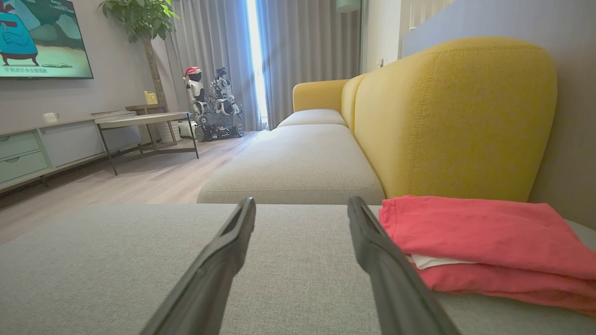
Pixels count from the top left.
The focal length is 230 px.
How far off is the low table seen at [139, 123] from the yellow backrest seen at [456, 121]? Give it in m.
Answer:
About 2.2 metres
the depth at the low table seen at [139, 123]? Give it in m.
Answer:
About 1.9 metres
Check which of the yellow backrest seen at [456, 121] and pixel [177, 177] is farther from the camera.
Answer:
Pixel [177, 177]
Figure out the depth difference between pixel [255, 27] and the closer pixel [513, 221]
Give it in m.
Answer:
About 3.0 metres
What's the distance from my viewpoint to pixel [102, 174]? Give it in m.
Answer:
About 2.0 metres
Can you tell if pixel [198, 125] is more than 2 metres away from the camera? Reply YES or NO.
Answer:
YES
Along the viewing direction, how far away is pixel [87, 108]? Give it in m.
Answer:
About 2.3 metres
